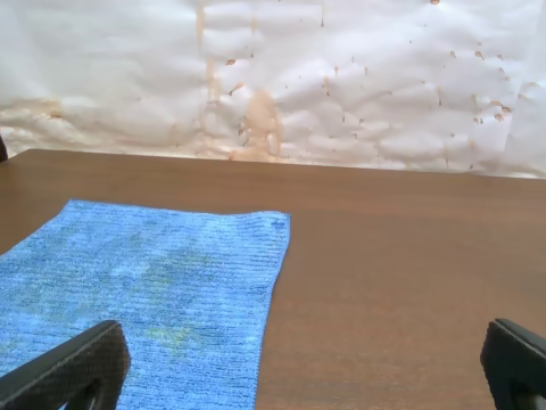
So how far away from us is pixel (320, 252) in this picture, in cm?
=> It's about 41.1 cm away.
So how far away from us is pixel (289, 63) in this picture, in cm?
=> It's about 56.1 cm away.
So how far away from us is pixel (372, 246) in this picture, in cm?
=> It's about 42.1 cm away.
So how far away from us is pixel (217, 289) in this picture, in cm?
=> It's about 35.6 cm away.
